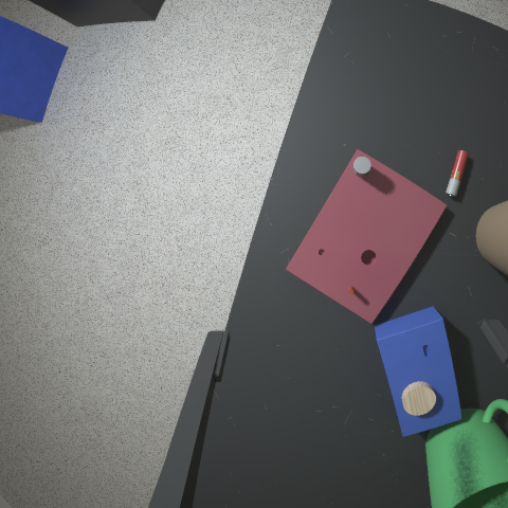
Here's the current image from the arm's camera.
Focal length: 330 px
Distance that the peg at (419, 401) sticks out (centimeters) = 1
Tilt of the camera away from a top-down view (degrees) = 19
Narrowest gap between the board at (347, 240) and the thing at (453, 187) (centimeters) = 1
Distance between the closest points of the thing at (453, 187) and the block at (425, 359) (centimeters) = 11
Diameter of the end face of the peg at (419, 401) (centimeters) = 3
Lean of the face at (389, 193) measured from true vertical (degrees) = 90
